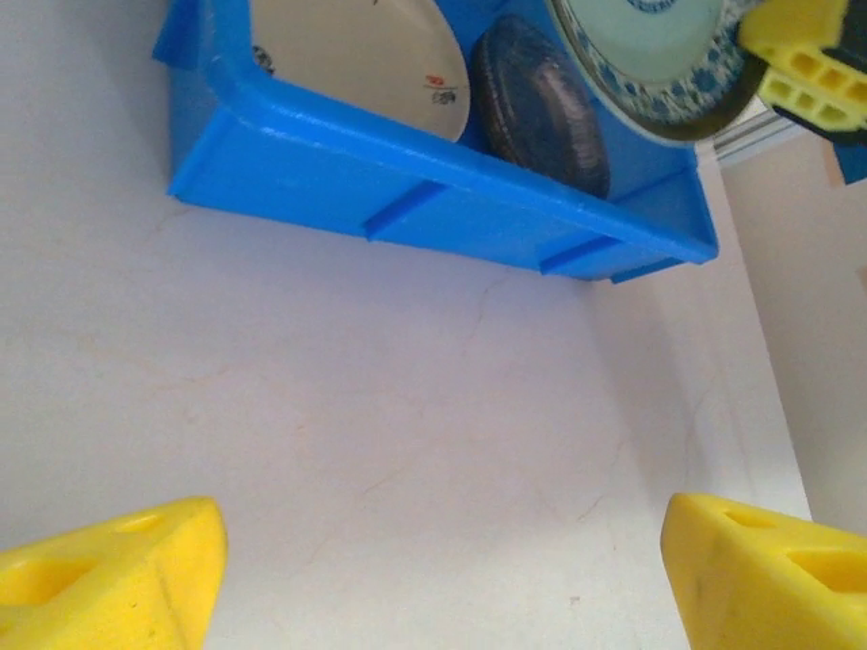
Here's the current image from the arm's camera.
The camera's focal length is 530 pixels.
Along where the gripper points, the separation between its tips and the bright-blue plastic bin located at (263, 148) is 13 centimeters.
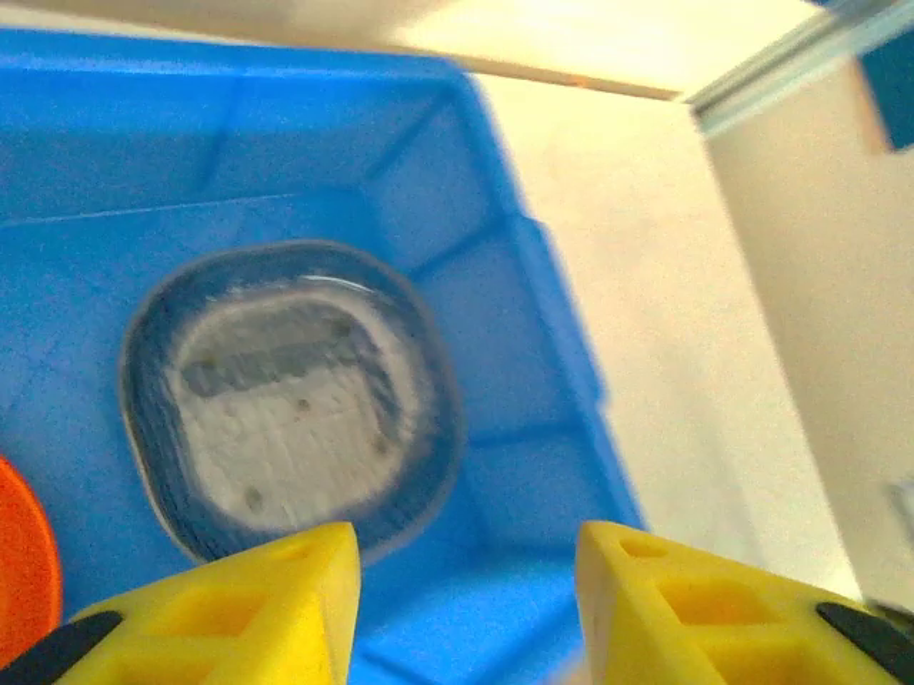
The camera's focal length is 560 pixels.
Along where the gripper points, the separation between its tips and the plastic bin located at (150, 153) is 15 centimeters.
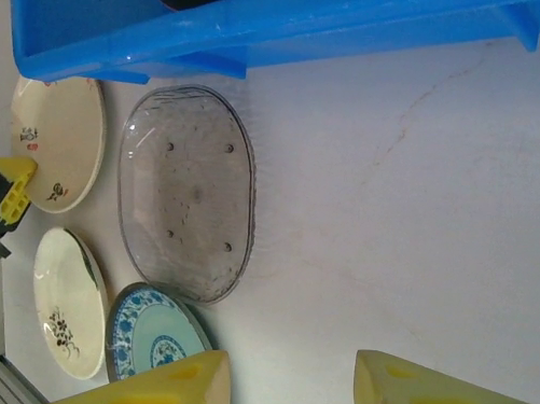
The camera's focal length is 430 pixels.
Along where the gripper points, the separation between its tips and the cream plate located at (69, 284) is 29 centimeters.
